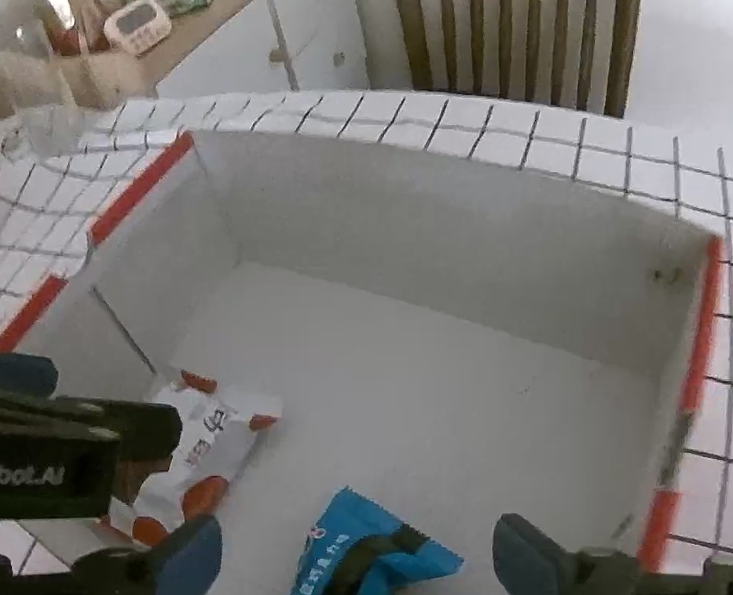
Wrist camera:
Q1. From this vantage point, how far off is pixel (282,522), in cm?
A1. 25.8

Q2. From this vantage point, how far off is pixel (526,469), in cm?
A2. 25.5

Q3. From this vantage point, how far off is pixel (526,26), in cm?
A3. 91.8

